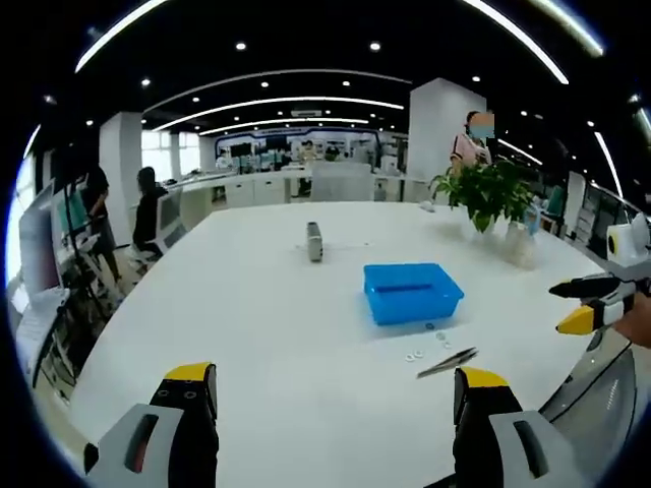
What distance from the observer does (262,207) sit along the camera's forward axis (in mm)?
1013

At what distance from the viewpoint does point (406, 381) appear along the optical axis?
0.820 ft

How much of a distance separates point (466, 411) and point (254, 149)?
223.61 inches

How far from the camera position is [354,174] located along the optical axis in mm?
1551

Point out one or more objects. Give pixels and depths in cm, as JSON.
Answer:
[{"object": "container", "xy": [412, 292], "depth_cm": 42.7}]

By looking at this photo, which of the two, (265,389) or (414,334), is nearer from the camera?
(265,389)

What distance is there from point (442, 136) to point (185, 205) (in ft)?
13.009

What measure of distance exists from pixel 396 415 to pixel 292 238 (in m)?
0.574

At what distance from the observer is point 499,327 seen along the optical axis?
0.318 metres

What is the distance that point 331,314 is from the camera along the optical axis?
0.373 metres

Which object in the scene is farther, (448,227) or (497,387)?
(448,227)

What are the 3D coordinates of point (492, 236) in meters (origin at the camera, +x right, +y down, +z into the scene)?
(0.696, -0.120, 0.769)

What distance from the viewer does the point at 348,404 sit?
22.5 centimetres

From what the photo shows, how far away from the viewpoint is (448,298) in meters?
0.332

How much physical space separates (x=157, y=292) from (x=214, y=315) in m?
0.220

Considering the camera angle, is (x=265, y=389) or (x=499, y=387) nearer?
(x=499, y=387)

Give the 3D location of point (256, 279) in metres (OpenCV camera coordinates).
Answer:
(-0.182, 0.036, 0.465)

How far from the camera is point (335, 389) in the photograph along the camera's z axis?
0.799 ft
